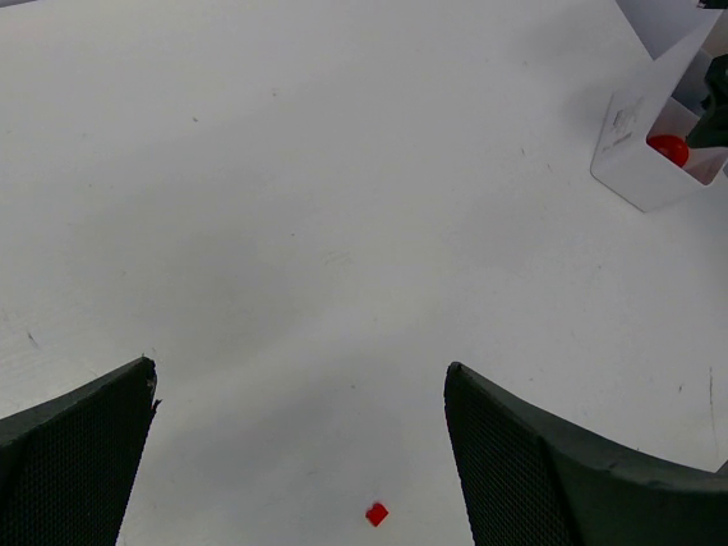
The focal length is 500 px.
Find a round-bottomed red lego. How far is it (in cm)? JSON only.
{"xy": [669, 146], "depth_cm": 53.7}
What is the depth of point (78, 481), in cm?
10.2
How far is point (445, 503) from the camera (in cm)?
42.4
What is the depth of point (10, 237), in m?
0.370
